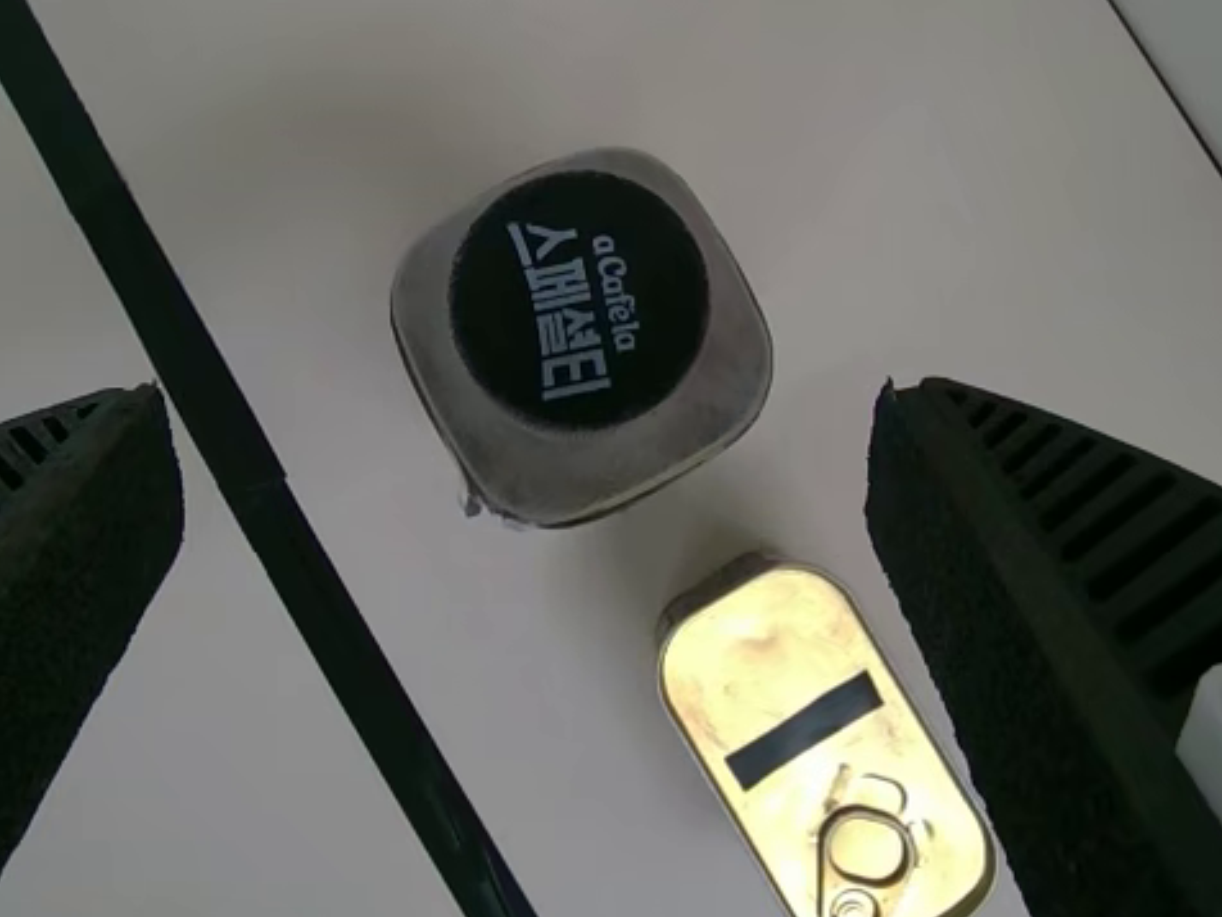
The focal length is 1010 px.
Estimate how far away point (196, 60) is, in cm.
31.9
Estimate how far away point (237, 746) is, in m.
0.300
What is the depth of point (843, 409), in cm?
31.1
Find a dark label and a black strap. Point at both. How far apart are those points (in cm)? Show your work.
Dark label: at (581, 288), depth ≈ 14.8 cm
Black strap: at (204, 391), depth ≈ 31.0 cm
Difference across the image ≈ 12.1 cm
Depth difference = 31.0 − 14.8 = 16.2 cm
Straight-line distance = √(difference across the image² + depth difference²) = √(12.1² + 16.2²) = 20.2 cm
